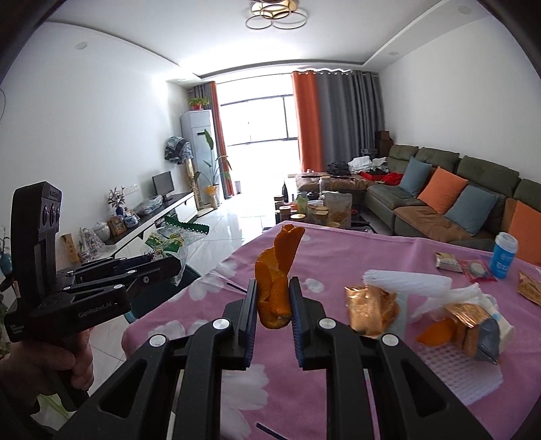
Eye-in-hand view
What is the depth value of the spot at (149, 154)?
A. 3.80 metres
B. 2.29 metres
B. 2.29 metres
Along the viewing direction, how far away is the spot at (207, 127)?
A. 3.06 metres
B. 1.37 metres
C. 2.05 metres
A. 3.06 metres
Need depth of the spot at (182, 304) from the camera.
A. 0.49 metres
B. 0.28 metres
B. 0.28 metres
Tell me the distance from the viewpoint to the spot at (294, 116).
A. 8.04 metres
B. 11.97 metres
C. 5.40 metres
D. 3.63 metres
D. 3.63 metres
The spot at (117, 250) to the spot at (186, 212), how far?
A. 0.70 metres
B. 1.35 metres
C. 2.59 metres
B. 1.35 metres
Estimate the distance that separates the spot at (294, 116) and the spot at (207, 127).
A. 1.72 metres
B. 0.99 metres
A. 1.72 metres
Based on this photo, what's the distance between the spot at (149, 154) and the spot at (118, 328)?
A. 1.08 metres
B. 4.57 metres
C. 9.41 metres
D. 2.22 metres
D. 2.22 metres
